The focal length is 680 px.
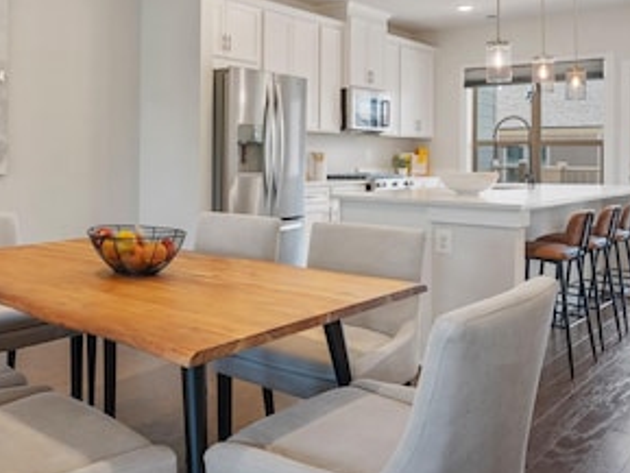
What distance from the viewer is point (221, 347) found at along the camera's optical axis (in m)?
1.32

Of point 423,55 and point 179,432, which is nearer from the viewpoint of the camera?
point 179,432

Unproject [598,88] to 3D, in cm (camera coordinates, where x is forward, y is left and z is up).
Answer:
(674, -276, 147)

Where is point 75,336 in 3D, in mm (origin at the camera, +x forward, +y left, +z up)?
(2438, 859, -352)

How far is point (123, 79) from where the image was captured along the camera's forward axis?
466 centimetres

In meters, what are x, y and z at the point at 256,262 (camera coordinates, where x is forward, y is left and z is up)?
(2.31, 0.20, -0.08)

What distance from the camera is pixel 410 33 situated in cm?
759

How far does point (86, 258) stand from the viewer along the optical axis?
2.32 metres

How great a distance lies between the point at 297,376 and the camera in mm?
2160

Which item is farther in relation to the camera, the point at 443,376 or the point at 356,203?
the point at 356,203

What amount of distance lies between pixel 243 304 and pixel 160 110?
3.32 m

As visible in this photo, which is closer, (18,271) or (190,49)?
(18,271)

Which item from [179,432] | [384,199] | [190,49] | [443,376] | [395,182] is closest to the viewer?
[443,376]

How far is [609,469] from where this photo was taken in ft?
8.34

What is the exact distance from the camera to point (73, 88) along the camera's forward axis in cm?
438

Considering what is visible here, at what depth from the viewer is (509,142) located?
7.42 metres

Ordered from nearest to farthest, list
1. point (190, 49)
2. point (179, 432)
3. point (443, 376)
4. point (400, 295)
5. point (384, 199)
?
point (443, 376) < point (400, 295) < point (179, 432) < point (384, 199) < point (190, 49)

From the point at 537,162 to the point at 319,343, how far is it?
222 inches

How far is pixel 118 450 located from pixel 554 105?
6619 millimetres

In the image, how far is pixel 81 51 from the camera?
440 centimetres

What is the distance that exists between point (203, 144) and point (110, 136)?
2.28 feet

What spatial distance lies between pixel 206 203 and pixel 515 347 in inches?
139

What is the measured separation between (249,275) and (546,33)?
5867 mm
